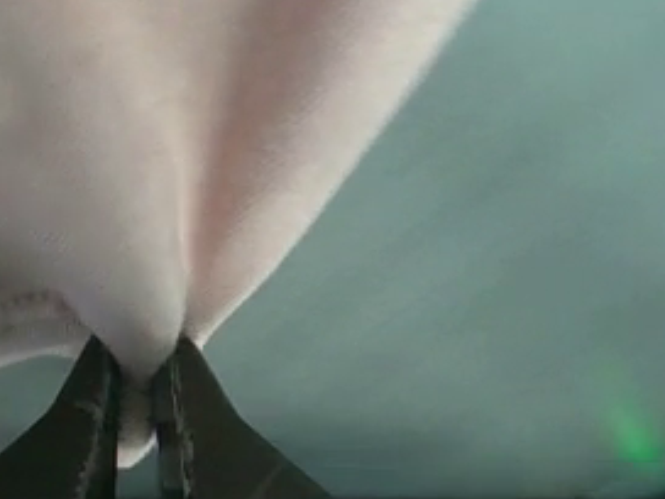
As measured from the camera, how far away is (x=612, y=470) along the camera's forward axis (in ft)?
0.962

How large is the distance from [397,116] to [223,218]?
1.13 inches

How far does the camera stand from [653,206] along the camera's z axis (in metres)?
0.164

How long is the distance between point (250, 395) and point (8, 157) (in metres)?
0.084

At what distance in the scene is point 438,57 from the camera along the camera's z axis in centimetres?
11.9

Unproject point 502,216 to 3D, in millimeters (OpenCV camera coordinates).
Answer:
(25, -5, 154)

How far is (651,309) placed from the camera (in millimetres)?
200

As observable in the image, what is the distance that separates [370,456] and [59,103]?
0.143m

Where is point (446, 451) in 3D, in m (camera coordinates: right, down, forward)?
(0.027, 0.049, 0.243)

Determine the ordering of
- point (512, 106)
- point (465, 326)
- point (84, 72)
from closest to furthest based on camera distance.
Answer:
point (84, 72)
point (512, 106)
point (465, 326)

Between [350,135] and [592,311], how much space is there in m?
0.086

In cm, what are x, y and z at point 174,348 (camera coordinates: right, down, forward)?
(-2.2, 1.4, 13.5)

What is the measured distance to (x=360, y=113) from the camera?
12.4cm

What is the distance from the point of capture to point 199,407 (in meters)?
0.109

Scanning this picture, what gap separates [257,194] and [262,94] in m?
0.019

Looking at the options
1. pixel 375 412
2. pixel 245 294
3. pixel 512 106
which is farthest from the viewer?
pixel 375 412

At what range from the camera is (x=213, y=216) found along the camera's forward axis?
0.445 feet

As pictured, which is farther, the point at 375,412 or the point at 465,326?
the point at 375,412

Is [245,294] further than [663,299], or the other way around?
[663,299]

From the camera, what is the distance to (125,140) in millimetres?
119

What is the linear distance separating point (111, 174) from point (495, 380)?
11.4 centimetres

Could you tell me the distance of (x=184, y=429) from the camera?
0.331ft

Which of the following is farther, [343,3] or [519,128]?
[519,128]
